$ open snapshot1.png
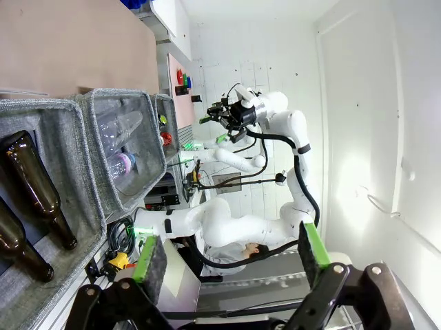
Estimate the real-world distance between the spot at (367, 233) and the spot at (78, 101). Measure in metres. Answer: about 3.09 m
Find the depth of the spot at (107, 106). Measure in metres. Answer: about 0.54 m
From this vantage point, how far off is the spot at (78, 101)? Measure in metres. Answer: about 0.35 m
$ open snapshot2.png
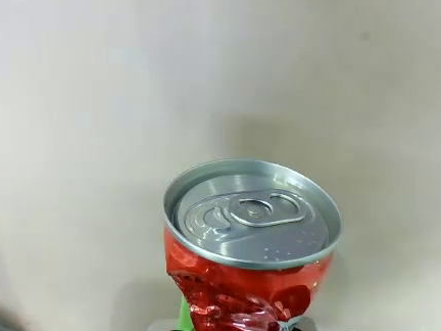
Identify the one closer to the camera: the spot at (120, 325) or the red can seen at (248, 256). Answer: the red can seen at (248, 256)
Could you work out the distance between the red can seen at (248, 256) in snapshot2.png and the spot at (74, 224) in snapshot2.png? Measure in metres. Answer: about 0.13 m
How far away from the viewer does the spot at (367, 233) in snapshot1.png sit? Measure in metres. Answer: about 2.56 m
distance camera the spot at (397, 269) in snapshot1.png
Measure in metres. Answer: about 1.96 m
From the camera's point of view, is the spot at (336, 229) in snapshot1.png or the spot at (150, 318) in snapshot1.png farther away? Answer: the spot at (336, 229) in snapshot1.png
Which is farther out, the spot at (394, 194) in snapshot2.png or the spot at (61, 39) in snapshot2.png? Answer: the spot at (394, 194) in snapshot2.png
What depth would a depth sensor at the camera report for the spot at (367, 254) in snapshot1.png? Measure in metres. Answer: about 2.52 m
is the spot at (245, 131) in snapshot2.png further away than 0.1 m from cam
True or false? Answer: true
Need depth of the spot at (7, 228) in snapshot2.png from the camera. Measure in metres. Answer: about 0.19 m
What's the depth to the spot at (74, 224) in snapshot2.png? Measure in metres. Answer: about 0.19 m
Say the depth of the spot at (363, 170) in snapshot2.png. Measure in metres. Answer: about 0.17 m
